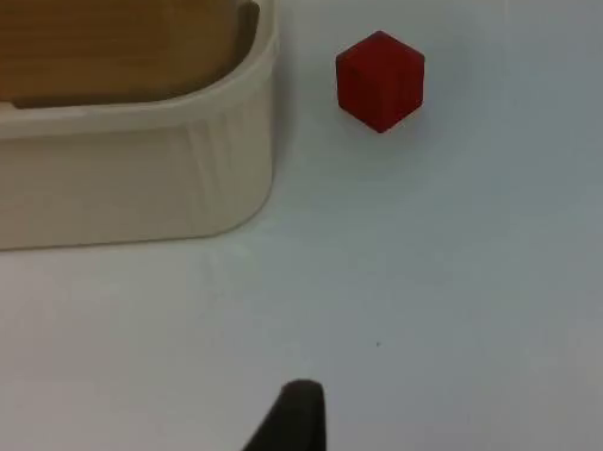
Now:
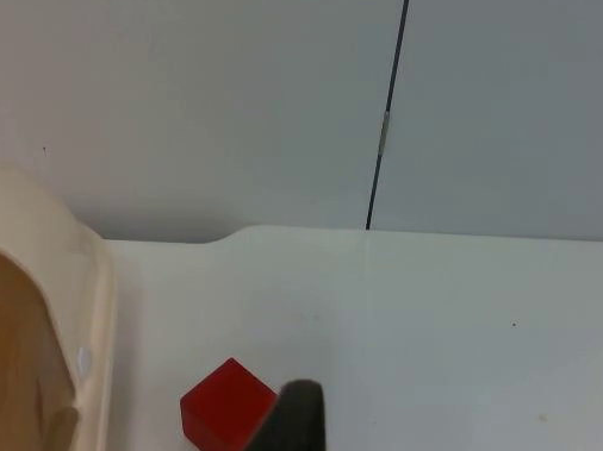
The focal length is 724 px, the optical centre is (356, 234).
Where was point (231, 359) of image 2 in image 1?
[379, 31]
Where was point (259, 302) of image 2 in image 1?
[401, 16]
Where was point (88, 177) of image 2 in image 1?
out of view
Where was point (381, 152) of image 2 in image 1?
out of view
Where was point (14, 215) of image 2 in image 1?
out of view
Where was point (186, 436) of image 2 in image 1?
[340, 104]
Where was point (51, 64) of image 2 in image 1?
out of view
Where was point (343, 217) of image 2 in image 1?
out of view
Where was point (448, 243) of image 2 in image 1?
out of view
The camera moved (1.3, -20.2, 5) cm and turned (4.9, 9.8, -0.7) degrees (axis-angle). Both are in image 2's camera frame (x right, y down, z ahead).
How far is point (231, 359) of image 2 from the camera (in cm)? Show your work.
In image 1: (379, 31)
Lens distortion: small
Without the rotation = (379, 31) rotated by (-4.9, -9.8, 0.7) degrees = (257, 95)
Disparity in y = 95 − 359 = -264 px
Pixels from centre = 95 − 234 = -139 px
Depth = (focal length × move down − pixels from centre × move ahead) ÷ disparity = (724 × (-20.2) − (-139) × 5) ÷ (-264) = (-14624.8 − (-695)) ÷ (-264) = -13929.8 ÷ (-264) = 52.8 cm
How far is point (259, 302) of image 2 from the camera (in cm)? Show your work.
In image 1: (401, 16)
Lens distortion: small
Without the rotation = (401, 16) rotated by (-4.9, -9.8, 0.7) degrees = (279, 81)
Disparity in y = 81 − 302 = -221 px
Pixels from centre = 81 − 234 = -153 px
Depth = (focal length × move down − pixels from centre × move ahead) ÷ disparity = (724 × (-20.2) − (-153) × 5) ÷ (-221) = (-14624.8 − (-765)) ÷ (-221) = -13859.8 ÷ (-221) = 62.7 cm
